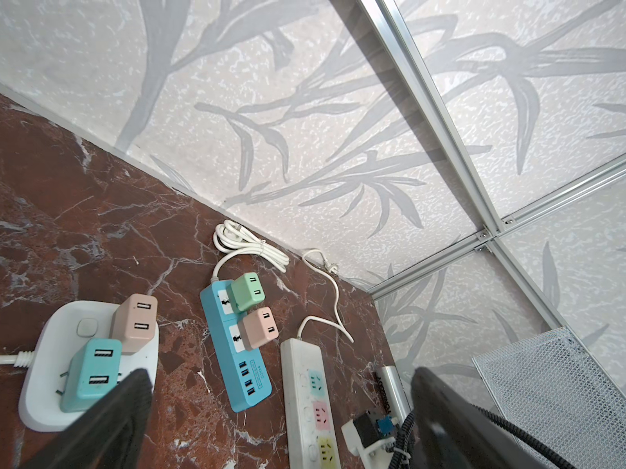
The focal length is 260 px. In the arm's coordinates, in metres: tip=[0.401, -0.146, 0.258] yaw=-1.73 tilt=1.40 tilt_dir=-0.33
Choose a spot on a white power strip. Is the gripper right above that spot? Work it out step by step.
White power strip: at (312, 448)
Where the gripper would land: below the picture
Offset right in the picture ≈ 0.272 m
Offset up in the picture ≈ 0.055 m
Picture right, in the arm's axes = (cos(yaw), sin(yaw)) = (cos(-1.73), sin(-1.73)) = (-0.159, -0.987)
Picture up, in the arm's axes = (-sin(yaw), cos(yaw)) = (0.987, -0.159)
Move = offset right * picture right + offset up * picture up = 0.272 * (-0.159, -0.987) + 0.055 * (0.987, -0.159) = (0.011, -0.277) m
New position = tip + move = (0.401, -0.146) + (0.011, -0.277) = (0.412, -0.423) m
Distance to move = sqrt(0.011^2 + (-0.277)^2) = 0.277 m
Lined up (within 0.02 m)? 0.277 >= 0.02, so no
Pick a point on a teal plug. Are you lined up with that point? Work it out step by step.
Teal plug: at (93, 367)
Where the gripper would land: below the picture
Offset right in the picture ≈ -0.030 m
Offset up in the picture ≈ 0.054 m
Picture right, in the arm's axes = (cos(yaw), sin(yaw)) = (cos(-1.73), sin(-1.73)) = (-0.159, -0.987)
Picture up, in the arm's axes = (-sin(yaw), cos(yaw)) = (0.987, -0.159)
Move = offset right * picture right + offset up * picture up = -0.030 * (-0.159, -0.987) + 0.054 * (0.987, -0.159) = (0.058, 0.021) m
New position = tip + move = (0.401, -0.146) + (0.058, 0.021) = (0.459, -0.125) m
Distance to move = sqrt(0.058^2 + 0.021^2) = 0.062 m
Lined up (within 0.02 m)? 0.062 >= 0.02, so no
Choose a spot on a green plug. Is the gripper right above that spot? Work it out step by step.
Green plug: at (247, 292)
Where the gripper would land: below the picture
Offset right in the picture ≈ 0.104 m
Offset up in the picture ≈ 0.188 m
Picture right, in the arm's axes = (cos(yaw), sin(yaw)) = (cos(-1.73), sin(-1.73)) = (-0.159, -0.987)
Picture up, in the arm's axes = (-sin(yaw), cos(yaw)) = (0.987, -0.159)
Move = offset right * picture right + offset up * picture up = 0.104 * (-0.159, -0.987) + 0.188 * (0.987, -0.159) = (0.169, -0.133) m
New position = tip + move = (0.401, -0.146) + (0.169, -0.133) = (0.570, -0.279) m
Distance to move = sqrt(0.169^2 + (-0.133)^2) = 0.215 m
Lined up (within 0.02 m)? 0.215 >= 0.02, so no
